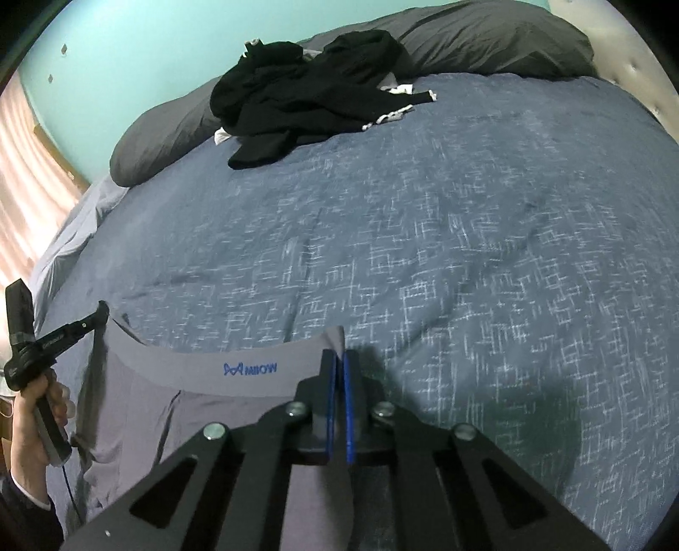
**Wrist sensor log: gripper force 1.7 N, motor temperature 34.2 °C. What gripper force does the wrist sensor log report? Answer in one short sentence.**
The gripper force is 1.7 N.

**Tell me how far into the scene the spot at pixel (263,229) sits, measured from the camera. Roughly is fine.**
about 259 mm

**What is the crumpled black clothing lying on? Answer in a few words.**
On the bed

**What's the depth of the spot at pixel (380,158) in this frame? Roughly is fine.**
about 276 mm

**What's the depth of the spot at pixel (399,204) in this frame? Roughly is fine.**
about 216 mm

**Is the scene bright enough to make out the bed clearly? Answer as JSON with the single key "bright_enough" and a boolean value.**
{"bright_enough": true}

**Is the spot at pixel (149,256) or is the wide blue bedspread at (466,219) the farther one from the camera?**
the spot at pixel (149,256)

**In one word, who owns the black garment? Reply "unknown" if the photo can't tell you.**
Unknown

